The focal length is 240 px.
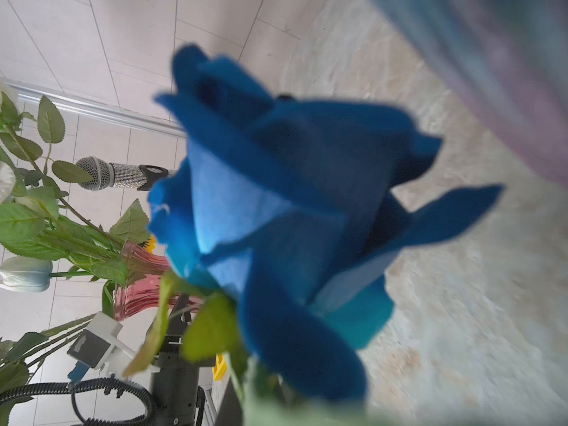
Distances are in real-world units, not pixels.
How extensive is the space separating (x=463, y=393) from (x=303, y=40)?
0.426 metres

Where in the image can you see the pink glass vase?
(142, 291)

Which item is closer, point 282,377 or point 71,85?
point 282,377

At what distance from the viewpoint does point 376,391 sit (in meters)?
0.199

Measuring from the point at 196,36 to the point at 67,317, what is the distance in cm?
69.7

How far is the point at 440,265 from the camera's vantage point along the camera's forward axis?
0.561ft

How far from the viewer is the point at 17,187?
0.663 ft

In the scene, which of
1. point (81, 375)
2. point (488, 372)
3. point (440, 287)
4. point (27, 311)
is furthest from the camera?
point (27, 311)

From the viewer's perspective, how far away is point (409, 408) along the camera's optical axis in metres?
0.175

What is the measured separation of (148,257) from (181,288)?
0.268 m

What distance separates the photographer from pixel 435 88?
0.624 ft

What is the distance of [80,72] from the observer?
50.0 cm

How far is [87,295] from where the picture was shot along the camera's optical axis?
22.51 inches

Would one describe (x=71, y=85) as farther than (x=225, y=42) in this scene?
Yes

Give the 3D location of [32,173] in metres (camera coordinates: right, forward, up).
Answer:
(-0.317, 0.263, 0.047)

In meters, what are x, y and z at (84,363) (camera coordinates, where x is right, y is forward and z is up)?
(-0.210, 0.219, -0.148)

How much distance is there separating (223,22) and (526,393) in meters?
0.507

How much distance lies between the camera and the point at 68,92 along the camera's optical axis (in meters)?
0.563
